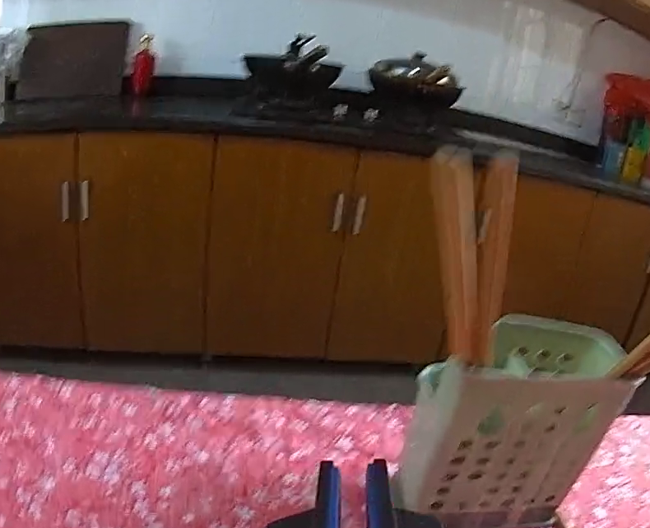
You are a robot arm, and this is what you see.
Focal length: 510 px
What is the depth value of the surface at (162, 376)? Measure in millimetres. 1436 mm
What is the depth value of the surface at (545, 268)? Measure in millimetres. 1525 mm
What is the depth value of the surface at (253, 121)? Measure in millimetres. 1273 mm
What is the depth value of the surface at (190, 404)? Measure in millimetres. 399 mm
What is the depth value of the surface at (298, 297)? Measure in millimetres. 1462 mm
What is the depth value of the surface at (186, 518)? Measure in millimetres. 289 mm
